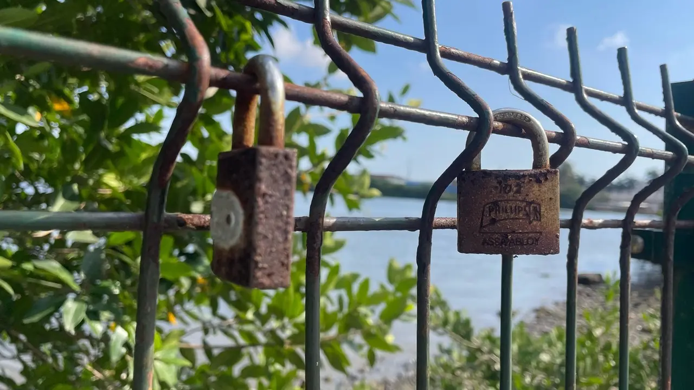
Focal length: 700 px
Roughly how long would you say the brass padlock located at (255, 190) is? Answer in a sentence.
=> In the real world, the longest dimension of the brass padlock located at (255, 190) is about 7.5 centimeters.
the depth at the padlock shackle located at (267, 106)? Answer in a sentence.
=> Relative to the camera, the padlock shackle located at (267, 106) sits at a depth of 23.1 centimeters.
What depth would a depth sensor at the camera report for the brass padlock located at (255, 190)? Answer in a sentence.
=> Relative to the camera, the brass padlock located at (255, 190) sits at a depth of 22.3 centimeters.
